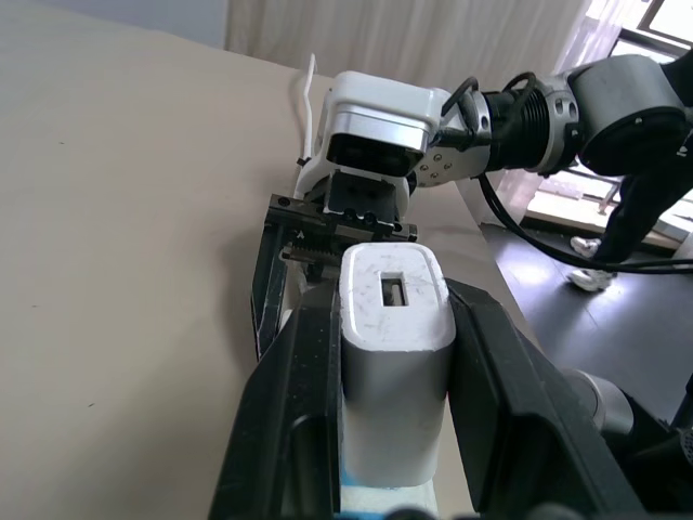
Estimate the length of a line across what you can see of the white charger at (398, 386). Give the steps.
Real size ≈ 5.8 cm
Edges: (396, 242), (400, 487)
Size in the image = √((400 − 396)² + (487 − 242)²) = 245 px
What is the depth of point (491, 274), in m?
0.315
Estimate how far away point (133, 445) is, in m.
0.158
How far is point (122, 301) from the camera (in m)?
0.208
